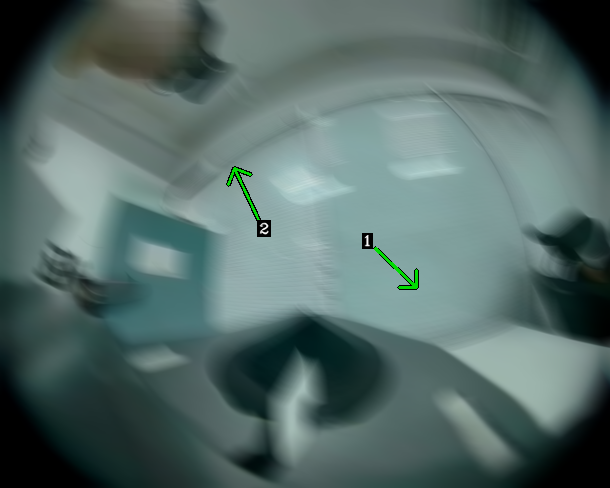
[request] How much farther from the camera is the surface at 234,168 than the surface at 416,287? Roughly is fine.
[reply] roughly 0.62 metres
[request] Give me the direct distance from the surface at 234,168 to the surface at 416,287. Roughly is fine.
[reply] roughly 1.44 metres
